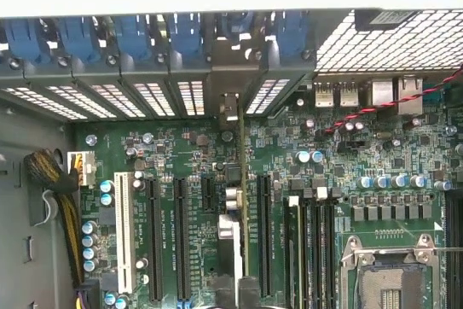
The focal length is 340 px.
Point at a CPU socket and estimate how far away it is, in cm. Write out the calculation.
Location: (385, 294)
Edge pixels: (341, 294), (439, 292)
Apparent span = √((439 - 341)² + (294 - 292)²) = 98 px
True span ≈ 7.8 cm
Distance = focal length × true span / apparent span = 340 × 7.8 / 98 = 27.1 cm
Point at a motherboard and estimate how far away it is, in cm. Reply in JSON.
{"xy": [371, 147], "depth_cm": 25.4}
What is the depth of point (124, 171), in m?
0.251
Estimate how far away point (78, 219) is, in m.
0.244
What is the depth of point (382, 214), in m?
0.249
